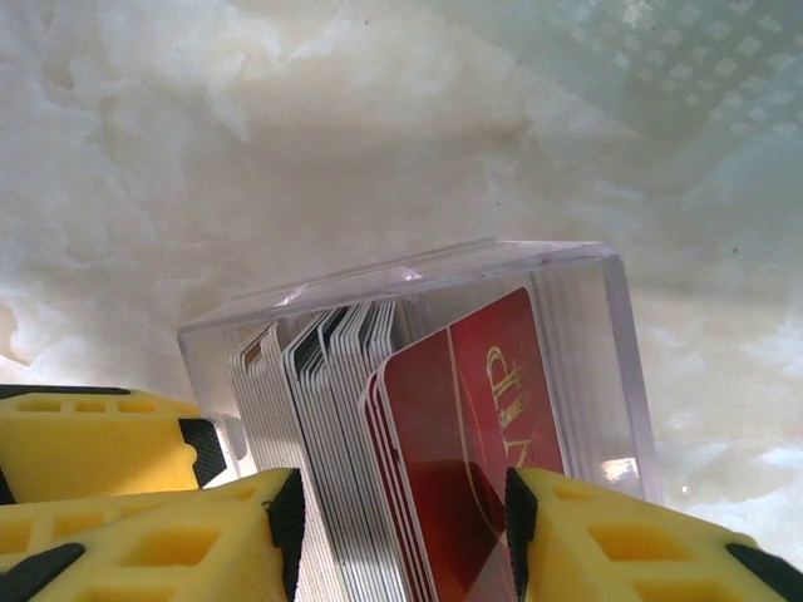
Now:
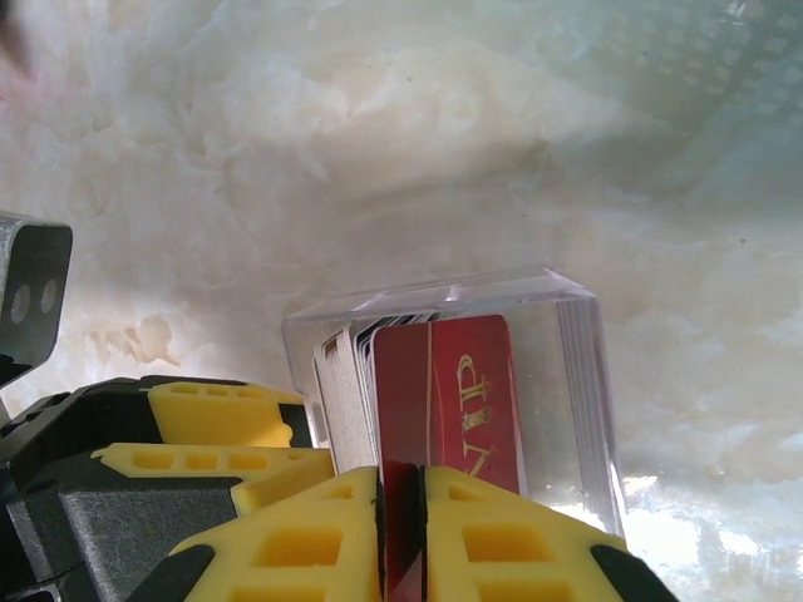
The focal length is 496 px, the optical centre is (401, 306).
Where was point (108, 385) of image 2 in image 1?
out of view
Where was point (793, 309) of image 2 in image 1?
[778, 325]
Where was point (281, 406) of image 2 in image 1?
[182, 423]
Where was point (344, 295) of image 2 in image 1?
[265, 285]
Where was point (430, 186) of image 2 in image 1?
[386, 158]
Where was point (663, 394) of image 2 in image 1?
[637, 411]
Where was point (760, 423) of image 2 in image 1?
[733, 442]
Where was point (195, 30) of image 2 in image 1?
out of view
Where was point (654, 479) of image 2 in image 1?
hidden
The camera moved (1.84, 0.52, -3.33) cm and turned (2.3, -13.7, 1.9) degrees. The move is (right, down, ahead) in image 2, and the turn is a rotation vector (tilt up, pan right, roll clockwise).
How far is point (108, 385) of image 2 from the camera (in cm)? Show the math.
In image 1: out of view, so can't triangulate
Estimated depth: about 17.5 cm
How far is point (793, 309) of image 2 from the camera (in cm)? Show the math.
In image 1: (778, 325)
Lens distortion: small
Corrected for the turn = (778, 325) rotated by (-2.3, 13.7, -1.9) degrees = (1014, 335)
Shift in x = 1014 - 793 = 221 px
Pixels from centre = 1014 - 401 = 613 px
Depth = (focal length * move right - pixels from centre * move ahead) / shift = (496 * 1.84 - 613 * (-3.33)) / 221 = (912.64 - (-2041.29)) / 221 = 2953.93 / 221 = 13.4 cm
